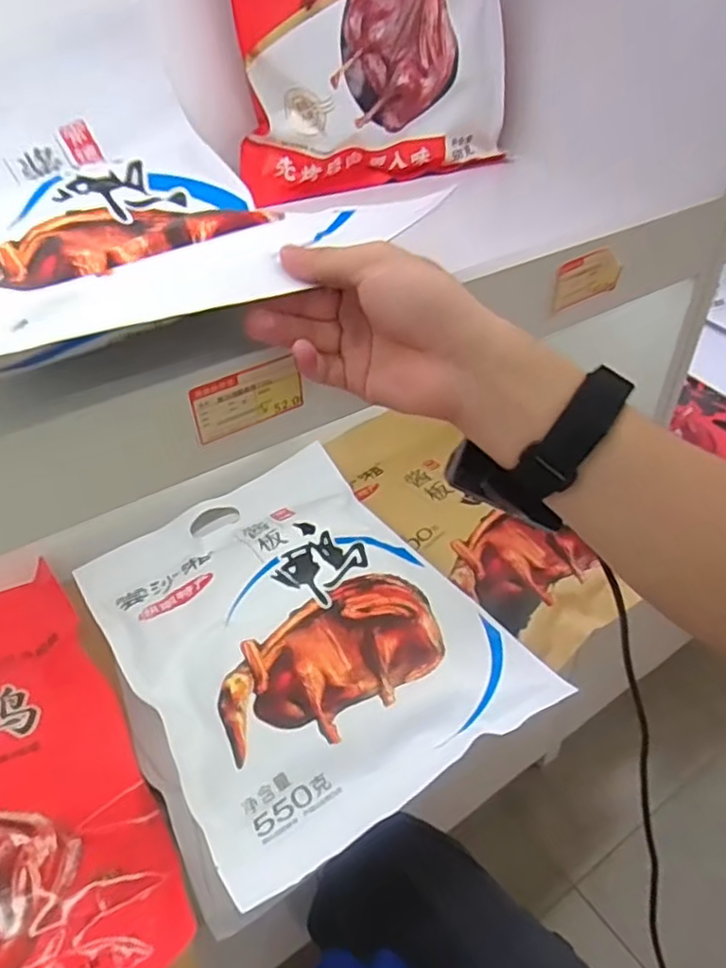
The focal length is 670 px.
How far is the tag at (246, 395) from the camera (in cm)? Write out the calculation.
Opposite edges: (193, 419), (301, 379)
Actual size: about 6.8 cm
Size in the image = sqrt((301 - 193)^2 + (419 - 379)^2) = 115 px
Distance = focal length * actual size / size in the image = 670 * 6.8 / 115 = 39.6 cm
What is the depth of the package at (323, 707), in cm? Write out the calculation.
Opposite edges: (218, 878), (567, 681)
Actual size: about 38.9 cm
Size in the image = sqrt((567 - 218)^2 + (878 - 681)^2) = 401 px
Distance = focal length * actual size / size in the image = 670 * 38.9 / 401 = 65.0 cm
